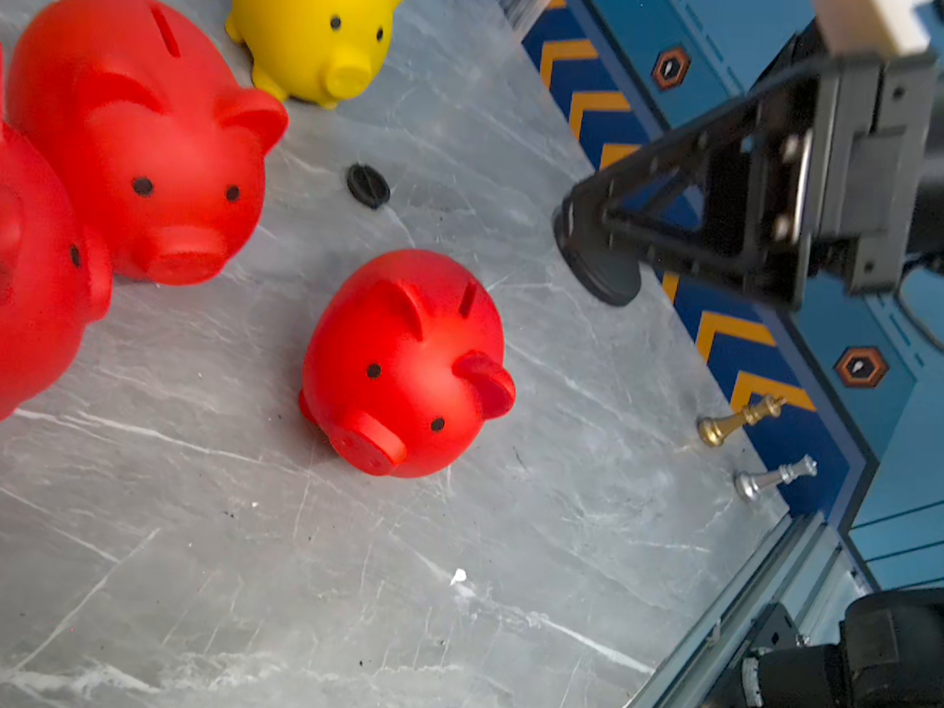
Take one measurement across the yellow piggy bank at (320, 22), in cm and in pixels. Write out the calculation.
Actual size ~ 10.8 cm
Edge pixels: (233, 12), (392, 31)
Apparent size = sqrt((392 - 233)**2 + (31 - 12)**2) = 160 px
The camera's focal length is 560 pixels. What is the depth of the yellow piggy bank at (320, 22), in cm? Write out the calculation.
Distance from the camera = focal length * actual size / apparent size = 560 * 10.8 / 160 = 37.8 cm
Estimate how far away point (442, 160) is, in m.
0.50
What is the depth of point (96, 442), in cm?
25.2
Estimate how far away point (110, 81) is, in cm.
20.3
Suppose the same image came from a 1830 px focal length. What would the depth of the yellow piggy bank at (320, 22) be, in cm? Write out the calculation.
Distance from the camera = focal length * actual size / apparent size = 1830 * 10.8 / 160 = 123.5 cm
